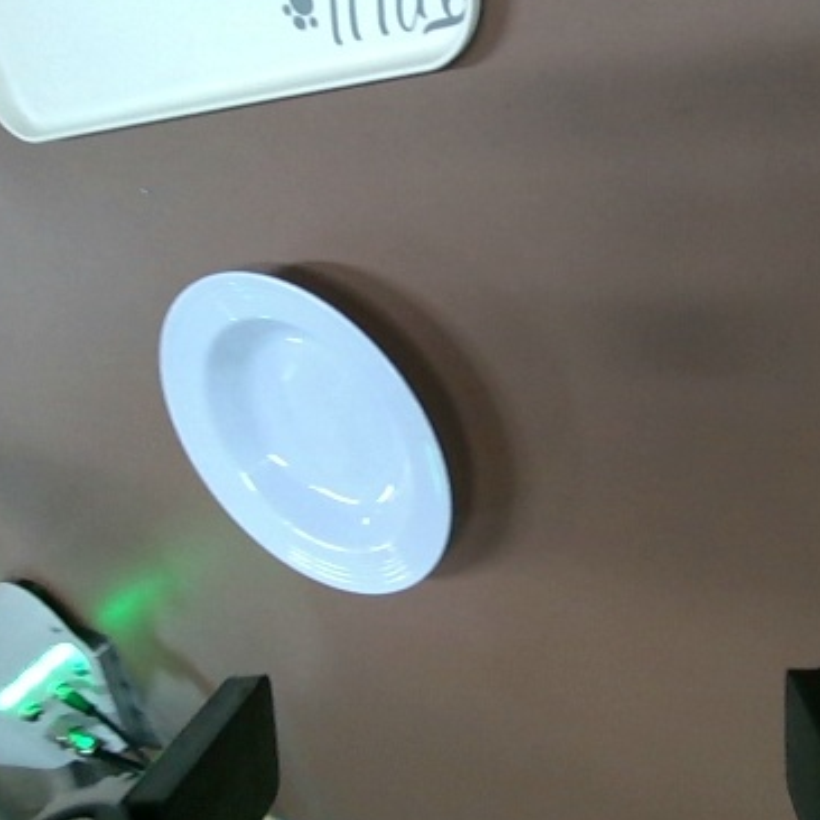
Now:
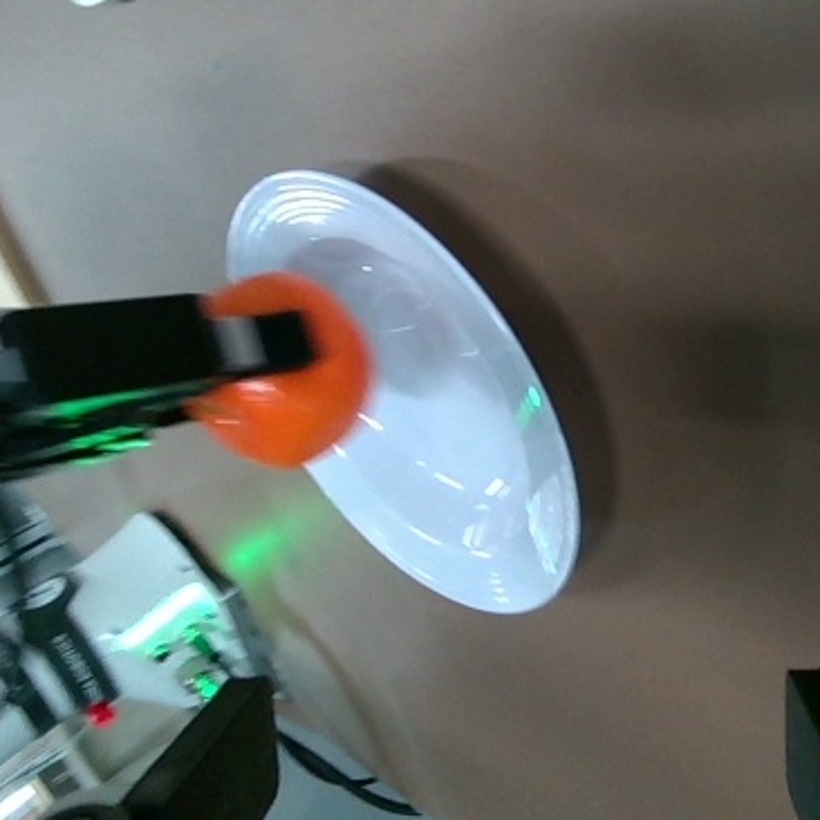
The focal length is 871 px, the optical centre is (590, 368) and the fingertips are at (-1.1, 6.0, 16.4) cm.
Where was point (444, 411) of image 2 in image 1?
[337, 441]
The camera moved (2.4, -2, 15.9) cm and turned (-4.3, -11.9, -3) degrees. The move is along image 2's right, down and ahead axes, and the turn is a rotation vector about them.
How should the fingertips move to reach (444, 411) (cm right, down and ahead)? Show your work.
Same point in image 1: (337, 441)
Lens distortion: small
With the camera's turn undone = (337, 441) rotated by (4.3, 11.9, 3) degrees = (523, 366)
Shift in x = 523 - 444 = 79 px
Pixels from centre = 523 - 590 = -67 px
Depth = (focal length * move right - pixels from centre * move ahead) / shift = (871 * 2.4 - (-67) * 15.9) / 79 = (2090.4 - (-1065.3)) / 79 = 3155.7 / 79 = 39.9 cm
Right of the camera = (x - centre x) * depth / focal length = (444 - 590) * 39.9 / 871 = -6.7 cm
Down from the camera = (y - centre y) * depth / focal length = (411 - 368) * 39.9 / 871 = 2.0 cm
From the fingertips = (right, down, depth) - fingertips = (-6.7, 2.0, 39.9) - (-1.1, 6.0, 16.4) = (-5.6, -4.0, 23.5) cm
Would closing now pinch that exact spot? no
